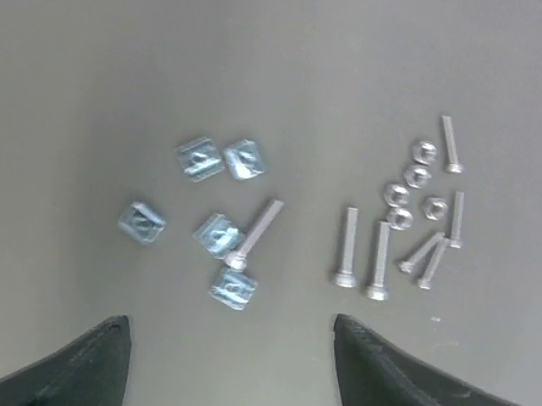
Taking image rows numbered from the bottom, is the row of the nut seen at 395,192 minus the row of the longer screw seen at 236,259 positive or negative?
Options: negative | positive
positive
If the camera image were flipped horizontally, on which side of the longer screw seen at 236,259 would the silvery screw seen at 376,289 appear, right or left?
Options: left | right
left
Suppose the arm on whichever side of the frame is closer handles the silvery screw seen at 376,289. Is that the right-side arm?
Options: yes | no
yes
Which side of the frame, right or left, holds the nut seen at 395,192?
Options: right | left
right
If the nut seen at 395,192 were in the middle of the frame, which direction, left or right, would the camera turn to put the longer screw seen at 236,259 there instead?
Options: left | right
left
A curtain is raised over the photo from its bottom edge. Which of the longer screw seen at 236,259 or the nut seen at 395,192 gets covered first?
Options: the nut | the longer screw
the longer screw
